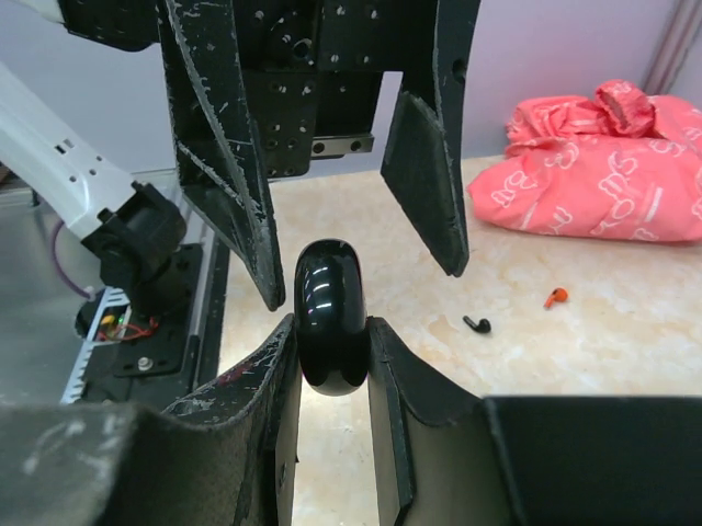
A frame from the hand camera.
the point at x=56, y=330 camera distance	20 inches.
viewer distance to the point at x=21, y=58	23 inches.
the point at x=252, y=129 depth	6 inches.
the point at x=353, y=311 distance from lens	5 inches.
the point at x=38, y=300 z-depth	21 inches.
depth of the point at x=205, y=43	5 inches.
